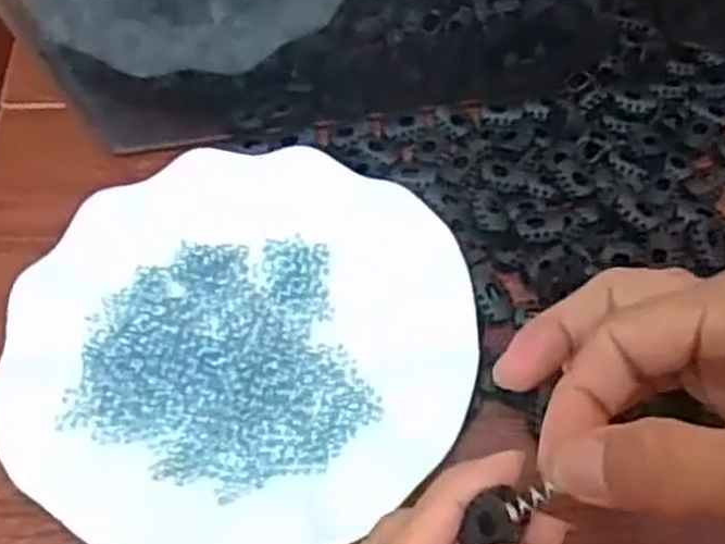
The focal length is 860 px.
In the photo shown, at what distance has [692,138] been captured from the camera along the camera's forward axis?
1.356 feet

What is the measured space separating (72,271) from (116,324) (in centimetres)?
3.0

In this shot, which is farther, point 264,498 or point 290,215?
point 290,215

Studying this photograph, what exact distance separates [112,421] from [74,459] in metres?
0.020

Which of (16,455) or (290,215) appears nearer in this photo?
(16,455)

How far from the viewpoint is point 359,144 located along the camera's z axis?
0.421 metres

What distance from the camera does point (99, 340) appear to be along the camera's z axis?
1.184ft

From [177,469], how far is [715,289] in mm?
212

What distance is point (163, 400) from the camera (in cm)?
35.0

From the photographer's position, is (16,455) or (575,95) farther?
(575,95)

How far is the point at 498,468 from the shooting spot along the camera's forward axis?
0.797ft

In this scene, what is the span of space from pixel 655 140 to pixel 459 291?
12.4cm

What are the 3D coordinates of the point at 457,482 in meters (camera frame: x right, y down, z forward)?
(0.027, 0.059, 0.241)

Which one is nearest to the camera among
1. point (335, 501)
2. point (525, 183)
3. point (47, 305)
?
point (335, 501)

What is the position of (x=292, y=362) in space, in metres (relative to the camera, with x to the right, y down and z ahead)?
(-0.028, 0.038, 0.359)

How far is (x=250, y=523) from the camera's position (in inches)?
12.52

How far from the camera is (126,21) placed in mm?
373

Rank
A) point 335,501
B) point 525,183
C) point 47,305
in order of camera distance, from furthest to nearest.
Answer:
1. point 525,183
2. point 47,305
3. point 335,501

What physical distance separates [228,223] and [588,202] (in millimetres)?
165

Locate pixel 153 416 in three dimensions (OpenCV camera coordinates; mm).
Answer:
(-82, 57, 348)

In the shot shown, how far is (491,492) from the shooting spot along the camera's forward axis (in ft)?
0.779

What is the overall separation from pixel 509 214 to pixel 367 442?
0.405 feet

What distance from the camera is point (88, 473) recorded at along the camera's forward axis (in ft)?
1.085
